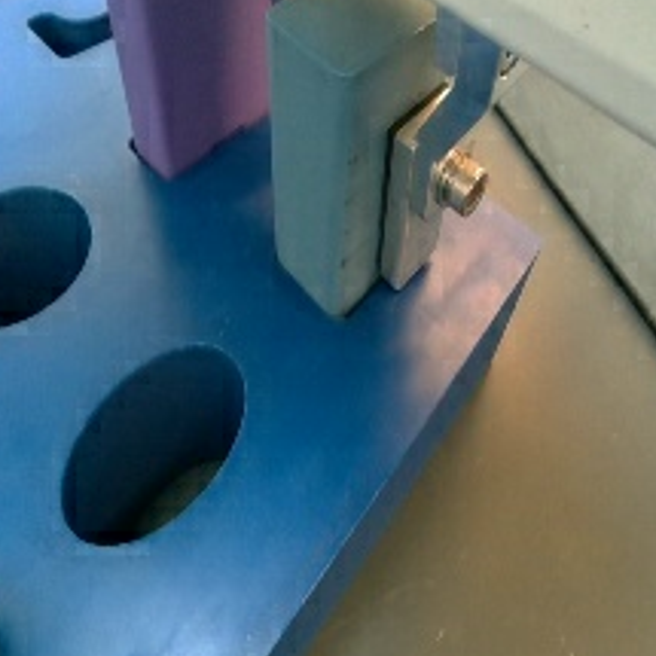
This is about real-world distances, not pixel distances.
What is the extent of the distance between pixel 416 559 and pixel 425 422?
0.046 meters

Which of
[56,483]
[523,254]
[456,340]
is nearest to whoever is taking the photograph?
[56,483]

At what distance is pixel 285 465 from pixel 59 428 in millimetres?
55

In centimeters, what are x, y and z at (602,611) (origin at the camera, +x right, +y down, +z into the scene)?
(8.7, 6.7, 15.0)

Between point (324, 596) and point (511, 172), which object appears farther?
point (511, 172)

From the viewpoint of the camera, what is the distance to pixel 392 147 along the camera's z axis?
0.118 metres

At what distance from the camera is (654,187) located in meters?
0.213

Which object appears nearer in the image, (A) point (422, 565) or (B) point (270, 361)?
(B) point (270, 361)

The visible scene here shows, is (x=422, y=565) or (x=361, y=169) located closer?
(x=361, y=169)

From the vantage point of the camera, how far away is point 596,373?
0.193 m

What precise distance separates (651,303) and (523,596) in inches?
4.75

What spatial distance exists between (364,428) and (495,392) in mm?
84

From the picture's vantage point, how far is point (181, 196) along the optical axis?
0.512 ft

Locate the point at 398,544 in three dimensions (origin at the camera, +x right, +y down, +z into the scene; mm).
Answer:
(23, 53, 155)

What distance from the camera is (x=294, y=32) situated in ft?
0.341

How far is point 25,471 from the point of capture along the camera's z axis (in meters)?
0.112

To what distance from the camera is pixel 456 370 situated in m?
0.133

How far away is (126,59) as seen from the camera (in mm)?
141

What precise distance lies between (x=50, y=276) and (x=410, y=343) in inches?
4.93

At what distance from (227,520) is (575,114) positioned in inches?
9.25

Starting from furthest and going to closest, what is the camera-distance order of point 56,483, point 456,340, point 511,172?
point 511,172
point 456,340
point 56,483

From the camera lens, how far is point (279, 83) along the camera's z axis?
113 millimetres

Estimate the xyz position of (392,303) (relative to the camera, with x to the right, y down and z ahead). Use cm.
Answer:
(1.9, -0.5, 14.2)
